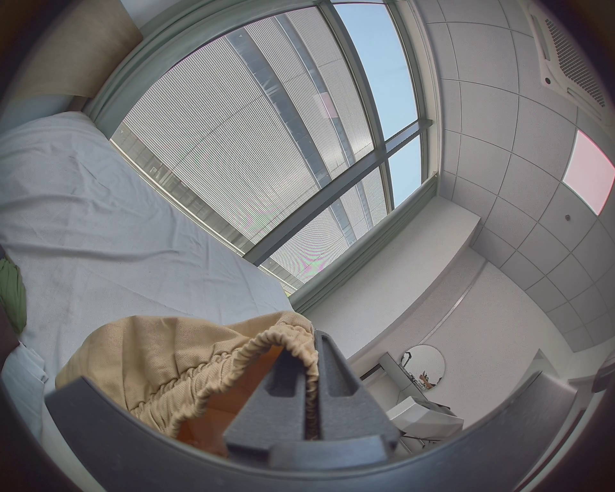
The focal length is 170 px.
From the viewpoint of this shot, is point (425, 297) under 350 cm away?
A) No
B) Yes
B
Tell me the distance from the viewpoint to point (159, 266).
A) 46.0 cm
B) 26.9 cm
A
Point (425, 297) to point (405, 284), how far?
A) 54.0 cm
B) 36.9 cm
A
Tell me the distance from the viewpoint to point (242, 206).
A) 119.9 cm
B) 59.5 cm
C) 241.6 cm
A
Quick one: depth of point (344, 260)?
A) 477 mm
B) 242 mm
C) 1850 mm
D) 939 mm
C
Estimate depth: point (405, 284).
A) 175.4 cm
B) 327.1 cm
A
